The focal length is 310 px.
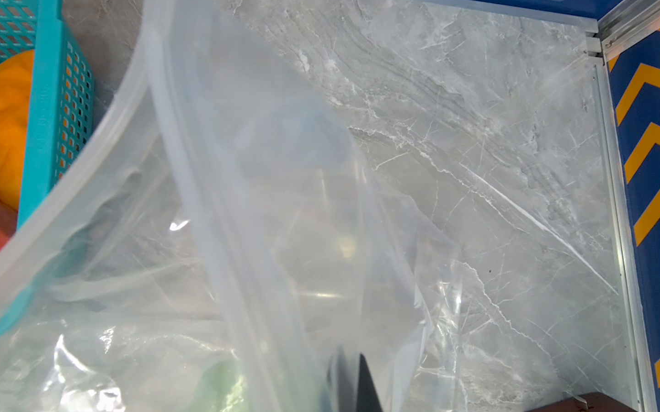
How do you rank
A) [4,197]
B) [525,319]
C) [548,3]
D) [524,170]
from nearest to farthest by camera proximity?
[4,197]
[525,319]
[524,170]
[548,3]

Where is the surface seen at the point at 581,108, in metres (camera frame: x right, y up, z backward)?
(0.329, 0.118, -0.376)

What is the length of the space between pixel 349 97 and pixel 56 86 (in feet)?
0.822

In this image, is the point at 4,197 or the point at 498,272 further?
the point at 498,272

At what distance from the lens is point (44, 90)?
219 mm

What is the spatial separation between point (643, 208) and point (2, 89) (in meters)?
0.715

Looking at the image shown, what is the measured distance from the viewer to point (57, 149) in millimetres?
220

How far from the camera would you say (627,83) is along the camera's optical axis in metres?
0.416

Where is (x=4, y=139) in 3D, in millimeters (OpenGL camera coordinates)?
(-249, 48, -251)

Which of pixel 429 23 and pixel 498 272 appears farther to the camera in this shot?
pixel 429 23

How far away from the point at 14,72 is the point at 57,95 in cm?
10.1

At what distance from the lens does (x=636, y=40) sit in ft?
1.316

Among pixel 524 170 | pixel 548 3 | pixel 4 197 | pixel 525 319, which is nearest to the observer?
pixel 4 197

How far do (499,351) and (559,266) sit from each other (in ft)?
0.389

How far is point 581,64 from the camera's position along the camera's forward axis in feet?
1.267

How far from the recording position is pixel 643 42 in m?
0.396

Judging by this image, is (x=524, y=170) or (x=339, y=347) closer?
(x=339, y=347)

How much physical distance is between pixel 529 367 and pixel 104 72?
1.755ft

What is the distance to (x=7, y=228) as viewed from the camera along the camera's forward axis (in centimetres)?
22.7

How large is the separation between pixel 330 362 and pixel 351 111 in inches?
9.59

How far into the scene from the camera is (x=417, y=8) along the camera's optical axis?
377 millimetres

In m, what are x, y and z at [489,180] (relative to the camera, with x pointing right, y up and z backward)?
(0.189, 0.028, -0.350)

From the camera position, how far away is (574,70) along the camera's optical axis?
384mm
